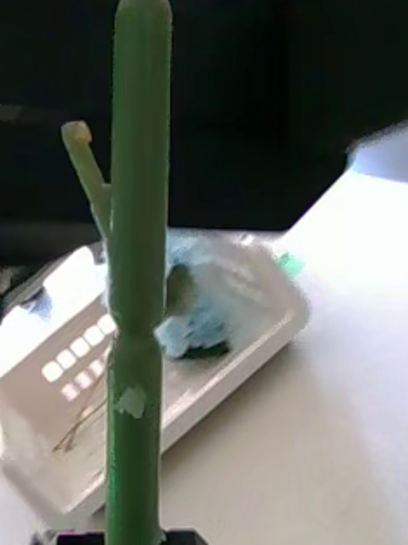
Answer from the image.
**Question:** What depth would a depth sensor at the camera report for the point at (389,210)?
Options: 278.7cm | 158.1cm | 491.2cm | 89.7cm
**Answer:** 89.7cm

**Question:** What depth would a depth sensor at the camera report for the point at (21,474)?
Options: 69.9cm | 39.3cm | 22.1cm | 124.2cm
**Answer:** 69.9cm

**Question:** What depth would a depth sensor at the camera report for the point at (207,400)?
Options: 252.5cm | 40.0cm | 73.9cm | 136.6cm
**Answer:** 73.9cm

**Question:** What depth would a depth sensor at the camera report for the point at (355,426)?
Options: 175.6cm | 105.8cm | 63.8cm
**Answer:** 63.8cm

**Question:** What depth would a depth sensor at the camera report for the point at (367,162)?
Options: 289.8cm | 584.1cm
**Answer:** 289.8cm

